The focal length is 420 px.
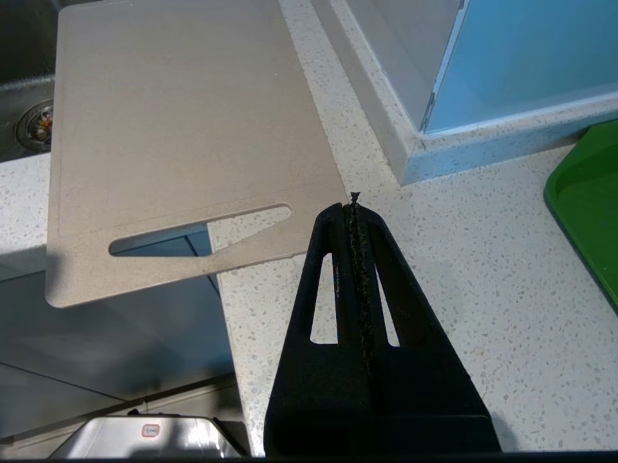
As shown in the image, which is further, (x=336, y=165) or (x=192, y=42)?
(x=192, y=42)

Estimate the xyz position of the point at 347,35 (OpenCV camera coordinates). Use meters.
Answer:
(0.035, -0.178, 0.375)

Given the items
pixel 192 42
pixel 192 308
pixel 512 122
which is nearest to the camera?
pixel 512 122

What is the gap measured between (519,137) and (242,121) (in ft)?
0.808

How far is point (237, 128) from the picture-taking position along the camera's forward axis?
387 millimetres

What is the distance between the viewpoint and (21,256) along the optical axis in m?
0.342

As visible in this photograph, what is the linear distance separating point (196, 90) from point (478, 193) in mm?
285

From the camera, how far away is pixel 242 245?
13.13 inches

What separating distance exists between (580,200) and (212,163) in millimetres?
324

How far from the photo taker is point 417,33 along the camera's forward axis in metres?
0.283

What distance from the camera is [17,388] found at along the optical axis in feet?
2.227

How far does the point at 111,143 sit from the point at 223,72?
0.130 metres

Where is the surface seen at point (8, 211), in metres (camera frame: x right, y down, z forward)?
(-0.261, -0.017, 0.356)

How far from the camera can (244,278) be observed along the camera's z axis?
322 millimetres

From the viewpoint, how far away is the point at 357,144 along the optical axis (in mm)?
379

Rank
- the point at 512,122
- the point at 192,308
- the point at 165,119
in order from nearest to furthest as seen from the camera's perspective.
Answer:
the point at 512,122 → the point at 165,119 → the point at 192,308

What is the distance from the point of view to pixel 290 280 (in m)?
0.322

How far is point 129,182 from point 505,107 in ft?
1.056

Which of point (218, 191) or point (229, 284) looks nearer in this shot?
point (229, 284)

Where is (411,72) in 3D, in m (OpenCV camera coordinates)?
(0.076, -0.118, 0.308)

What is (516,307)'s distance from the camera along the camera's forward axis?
308mm

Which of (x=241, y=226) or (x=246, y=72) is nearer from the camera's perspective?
(x=241, y=226)

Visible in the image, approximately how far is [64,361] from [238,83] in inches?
19.84
